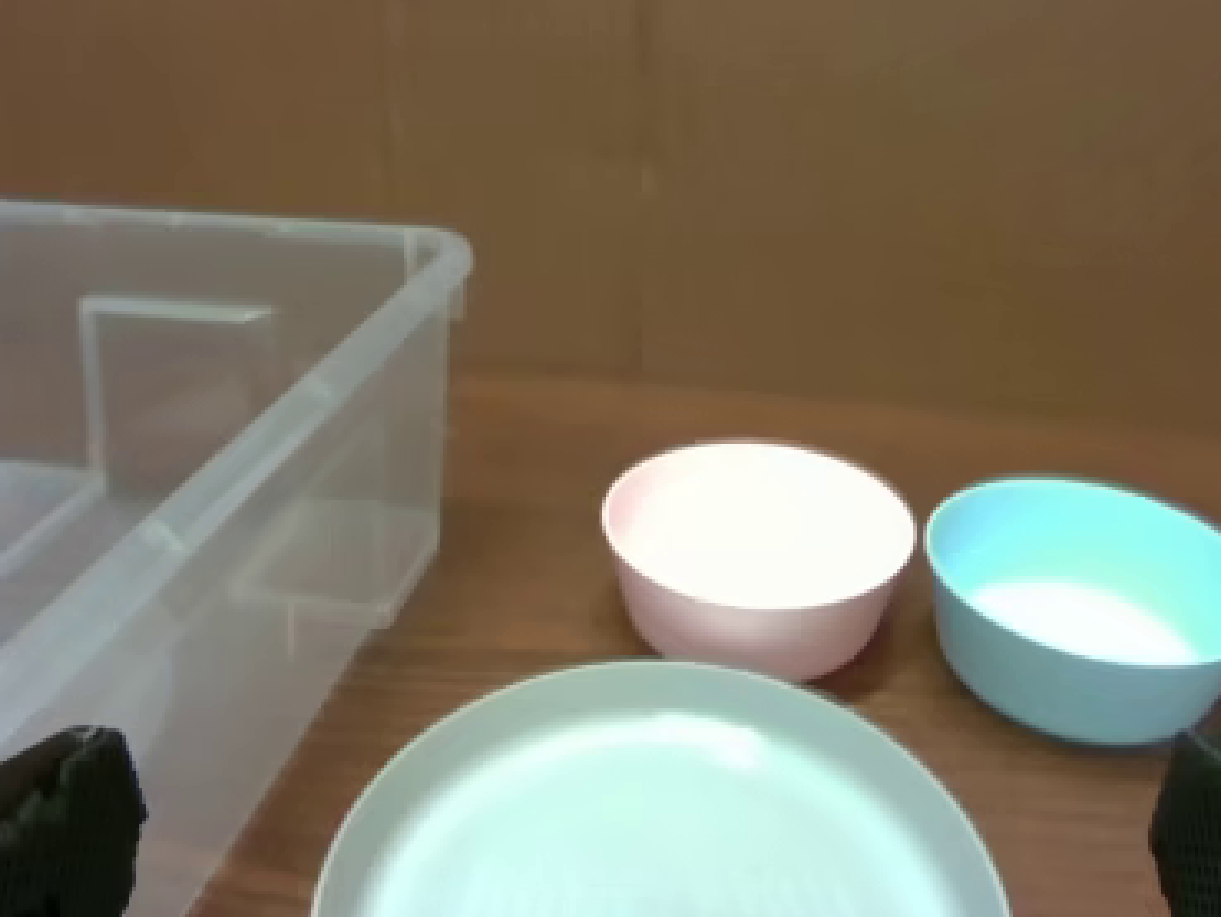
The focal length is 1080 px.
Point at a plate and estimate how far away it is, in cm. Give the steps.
Position in the image: (653, 832)
Endpoints: (342, 830), (974, 830)
Span in the image = 974 - 342 = 632 px
Real span ~ 18.6 cm
Distance = focal length * real span / span in the image = 1080 * 18.6 / 632 = 31.8 cm
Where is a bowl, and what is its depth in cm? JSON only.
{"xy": [1100, 600], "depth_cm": 43.4}
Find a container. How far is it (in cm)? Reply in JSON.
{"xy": [167, 422], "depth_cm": 48.7}
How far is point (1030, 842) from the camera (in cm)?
33.2
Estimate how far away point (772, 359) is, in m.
0.630
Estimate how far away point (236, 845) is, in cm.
32.5
